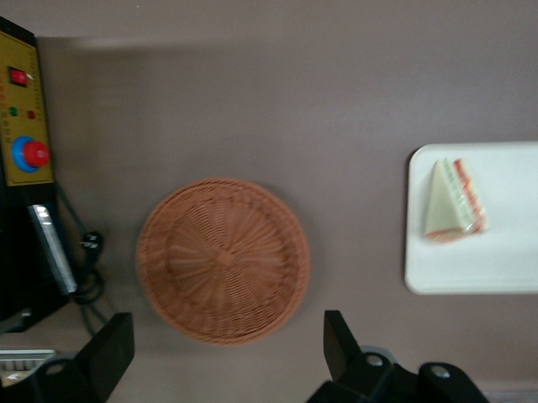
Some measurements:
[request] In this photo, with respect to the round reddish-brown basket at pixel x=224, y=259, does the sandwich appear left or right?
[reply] Right.
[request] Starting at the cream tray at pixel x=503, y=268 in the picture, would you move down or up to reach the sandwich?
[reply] Up.
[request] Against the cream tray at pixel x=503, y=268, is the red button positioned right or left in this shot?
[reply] Left.
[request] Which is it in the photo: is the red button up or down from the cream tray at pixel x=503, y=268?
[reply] Up.
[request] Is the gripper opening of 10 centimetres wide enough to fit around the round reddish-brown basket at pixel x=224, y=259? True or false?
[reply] False.
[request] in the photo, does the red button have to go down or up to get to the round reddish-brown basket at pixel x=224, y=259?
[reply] Down.
